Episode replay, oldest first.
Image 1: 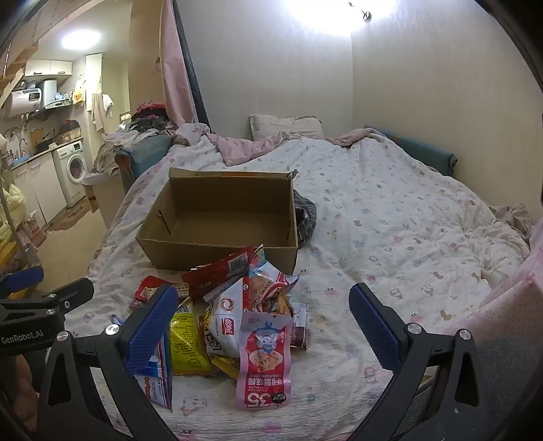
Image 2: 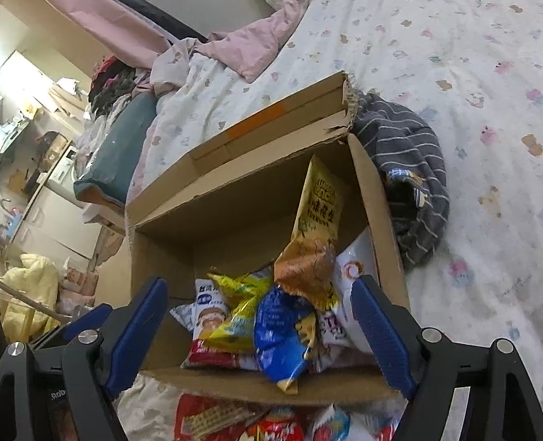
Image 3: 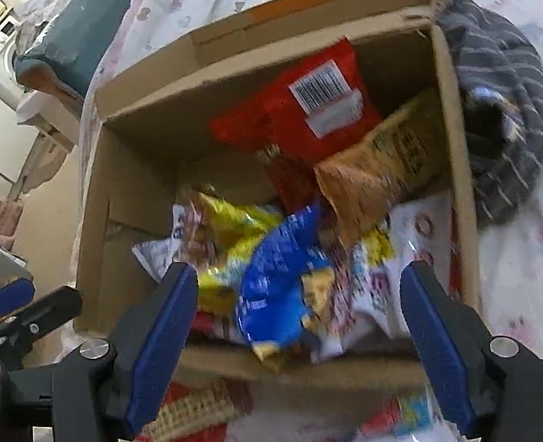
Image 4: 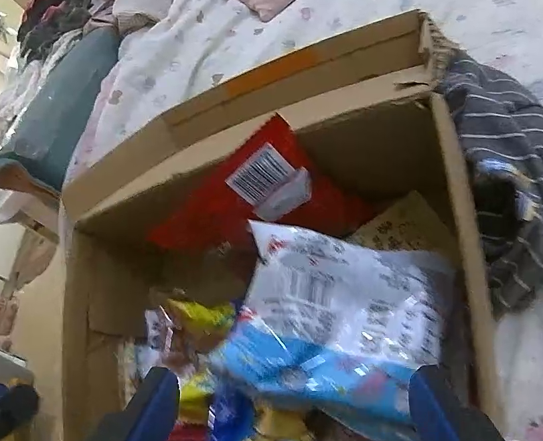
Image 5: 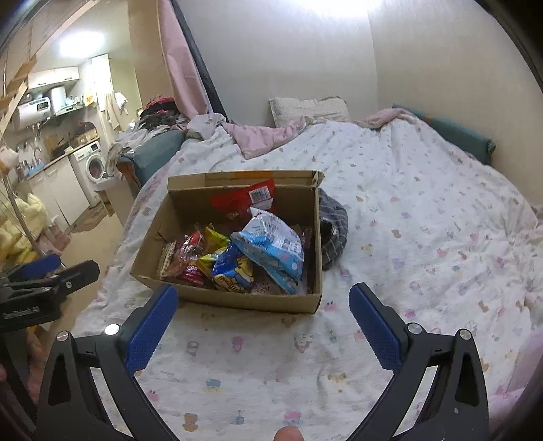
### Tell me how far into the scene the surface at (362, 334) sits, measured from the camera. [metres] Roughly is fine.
0.23 metres

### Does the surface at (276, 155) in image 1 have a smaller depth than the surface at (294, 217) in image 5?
No

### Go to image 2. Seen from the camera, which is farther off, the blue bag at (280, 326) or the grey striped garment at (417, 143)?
The grey striped garment

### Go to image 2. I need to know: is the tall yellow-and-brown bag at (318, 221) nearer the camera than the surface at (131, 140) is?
Yes

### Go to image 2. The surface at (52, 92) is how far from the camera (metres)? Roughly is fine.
2.09 metres

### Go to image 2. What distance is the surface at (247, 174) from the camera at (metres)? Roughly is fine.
0.23 metres

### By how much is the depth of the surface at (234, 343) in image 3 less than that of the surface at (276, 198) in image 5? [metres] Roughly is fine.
0.08 metres

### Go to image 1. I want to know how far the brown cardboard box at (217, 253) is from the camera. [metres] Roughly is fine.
0.32 metres

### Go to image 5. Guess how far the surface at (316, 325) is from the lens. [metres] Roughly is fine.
0.27 metres

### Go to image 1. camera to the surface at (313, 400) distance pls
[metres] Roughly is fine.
0.16 metres

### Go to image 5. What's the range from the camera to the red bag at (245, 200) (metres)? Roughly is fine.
0.34 metres

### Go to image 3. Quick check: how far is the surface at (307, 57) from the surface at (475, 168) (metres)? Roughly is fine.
0.13 metres

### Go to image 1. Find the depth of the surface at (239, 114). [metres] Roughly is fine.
1.62 metres

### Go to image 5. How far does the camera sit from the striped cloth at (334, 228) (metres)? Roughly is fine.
0.35 metres

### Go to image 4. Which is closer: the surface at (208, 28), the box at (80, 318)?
The box at (80, 318)

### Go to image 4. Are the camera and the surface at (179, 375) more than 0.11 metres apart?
Yes

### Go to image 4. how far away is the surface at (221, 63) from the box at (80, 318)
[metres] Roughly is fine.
0.46 metres

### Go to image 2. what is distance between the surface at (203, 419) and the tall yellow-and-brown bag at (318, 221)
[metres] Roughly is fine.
0.26 metres

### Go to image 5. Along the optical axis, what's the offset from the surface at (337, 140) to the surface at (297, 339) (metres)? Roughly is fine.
-0.55 metres

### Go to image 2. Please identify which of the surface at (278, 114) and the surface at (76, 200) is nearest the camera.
The surface at (278, 114)

